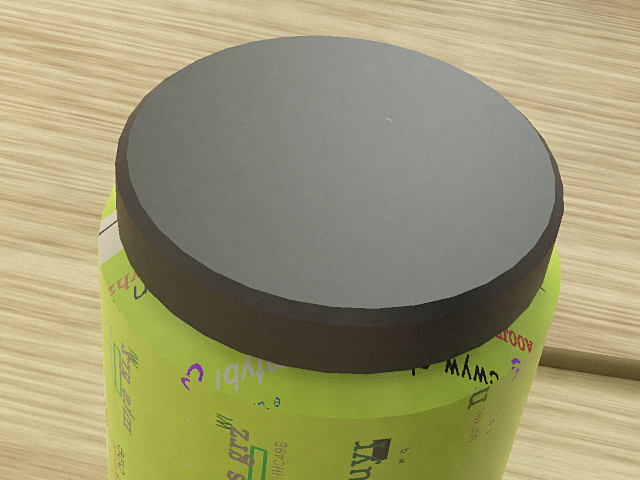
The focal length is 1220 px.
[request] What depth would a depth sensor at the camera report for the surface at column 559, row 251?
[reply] 0.38 m
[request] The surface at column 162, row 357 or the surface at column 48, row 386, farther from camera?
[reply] the surface at column 48, row 386
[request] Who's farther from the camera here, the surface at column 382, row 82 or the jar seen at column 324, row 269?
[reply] the surface at column 382, row 82
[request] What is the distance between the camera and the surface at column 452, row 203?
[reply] 0.21 m
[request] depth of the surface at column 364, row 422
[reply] 0.20 m
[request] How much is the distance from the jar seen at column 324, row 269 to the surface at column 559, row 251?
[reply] 0.20 m
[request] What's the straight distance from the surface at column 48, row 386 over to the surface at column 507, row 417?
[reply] 0.14 m
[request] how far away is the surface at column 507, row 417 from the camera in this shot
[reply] 0.22 m
